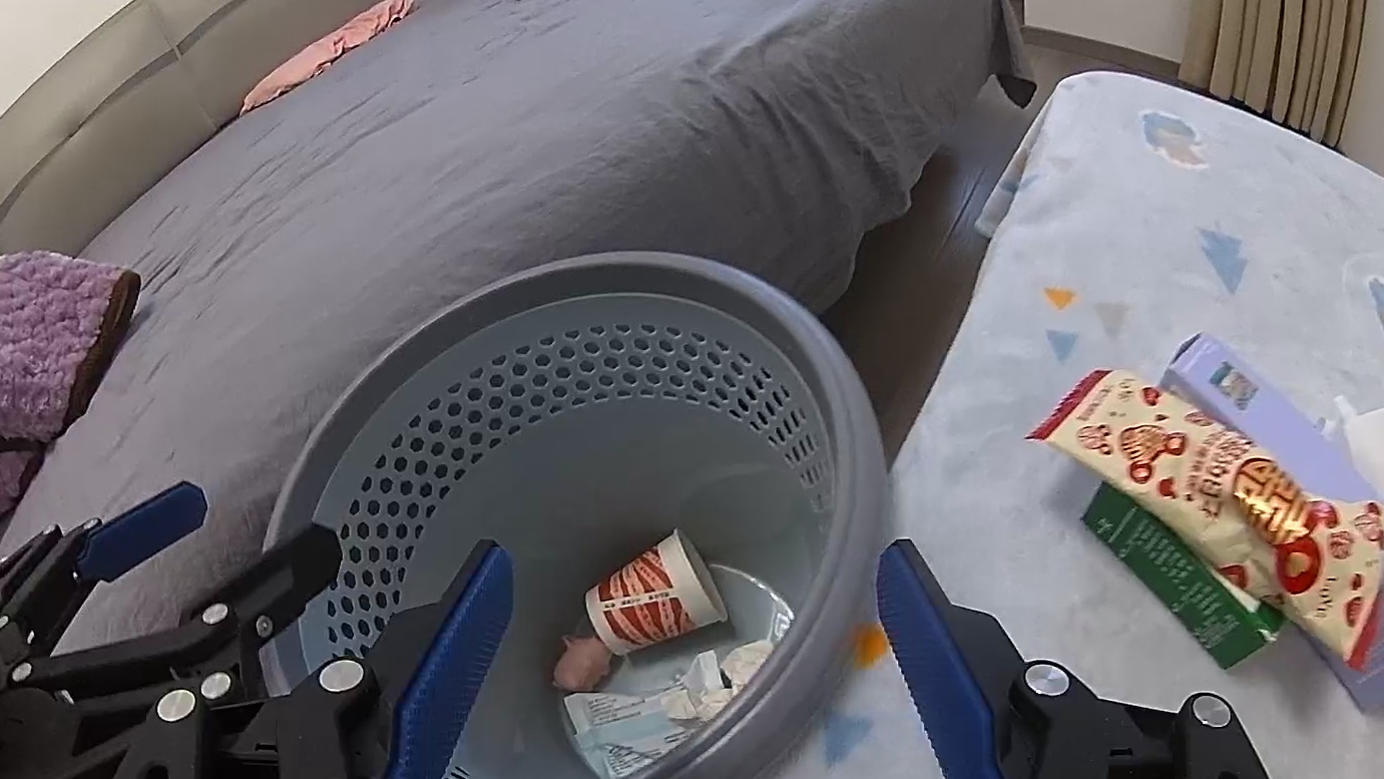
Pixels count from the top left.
On screen, is the lilac tissue box at 1206,373 positioned down or up compared with the red-and-white paper cup? Answer: Up.
How does the lilac tissue box at 1206,373 compare with the red-and-white paper cup in distance from the camera? Answer farther or closer. Answer: Closer.
Horizontal direction for moving the red-and-white paper cup to the lilac tissue box at 1206,373? (left/right) Answer: Right.
At a 10 cm opening, is the red-and-white paper cup too wide for the gripper fingers? Answer: Nope.
